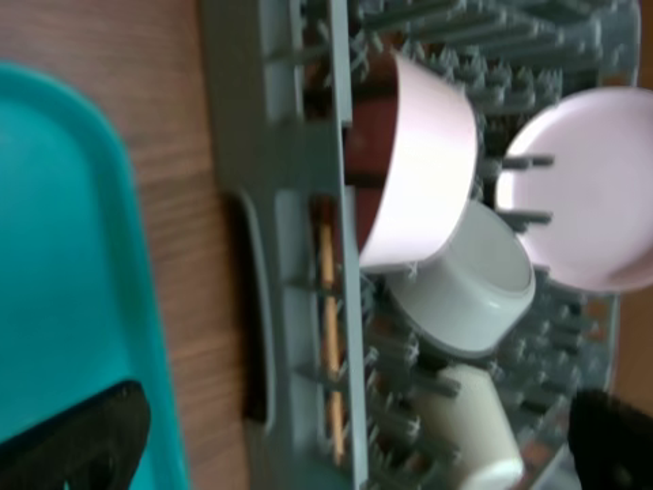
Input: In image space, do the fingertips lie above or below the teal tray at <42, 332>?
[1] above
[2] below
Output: [2]
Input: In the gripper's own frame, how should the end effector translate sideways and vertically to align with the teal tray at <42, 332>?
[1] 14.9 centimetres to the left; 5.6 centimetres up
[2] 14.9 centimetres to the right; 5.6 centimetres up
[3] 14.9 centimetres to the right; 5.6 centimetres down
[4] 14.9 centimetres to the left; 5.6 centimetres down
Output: [4]
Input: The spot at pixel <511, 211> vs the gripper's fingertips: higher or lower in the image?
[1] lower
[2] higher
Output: [2]
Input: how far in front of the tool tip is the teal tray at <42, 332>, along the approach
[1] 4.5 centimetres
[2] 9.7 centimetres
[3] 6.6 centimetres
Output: [2]
